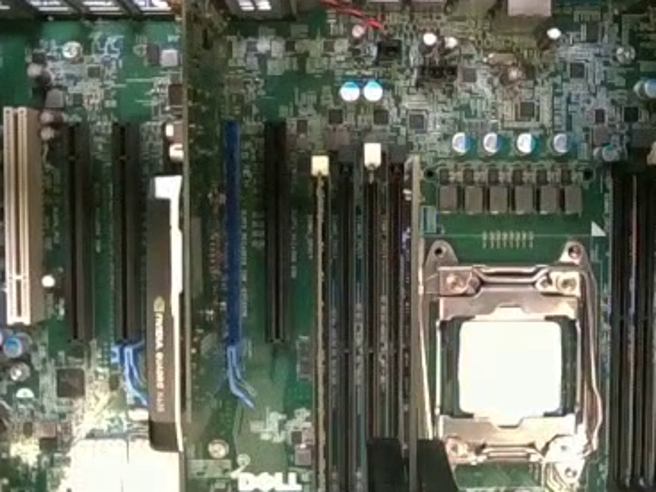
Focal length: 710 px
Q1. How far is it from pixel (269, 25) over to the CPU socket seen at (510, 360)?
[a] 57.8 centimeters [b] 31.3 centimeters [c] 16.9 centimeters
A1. c

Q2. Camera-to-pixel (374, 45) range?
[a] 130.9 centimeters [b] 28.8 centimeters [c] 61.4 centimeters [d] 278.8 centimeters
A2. b

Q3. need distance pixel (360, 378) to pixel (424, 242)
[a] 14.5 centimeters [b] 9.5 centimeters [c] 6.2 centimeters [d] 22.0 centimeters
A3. c

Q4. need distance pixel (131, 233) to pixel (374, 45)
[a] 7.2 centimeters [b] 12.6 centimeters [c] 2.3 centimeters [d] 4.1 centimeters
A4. b

